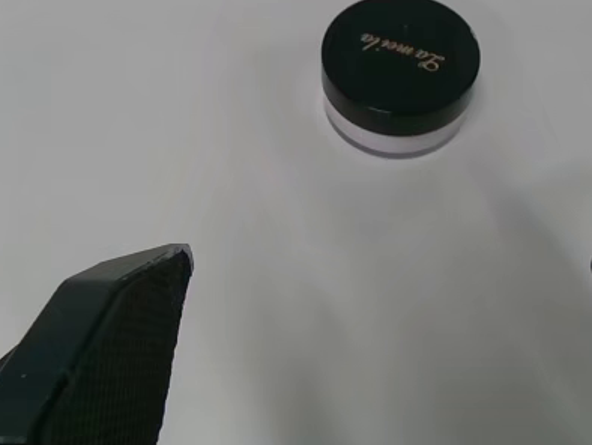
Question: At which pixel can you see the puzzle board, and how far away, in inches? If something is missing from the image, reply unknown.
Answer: unknown

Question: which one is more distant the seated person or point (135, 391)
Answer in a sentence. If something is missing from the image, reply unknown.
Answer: unknown

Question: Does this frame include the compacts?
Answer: Yep.

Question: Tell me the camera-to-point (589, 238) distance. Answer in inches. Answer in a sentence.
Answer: I'd say 7.2 in.

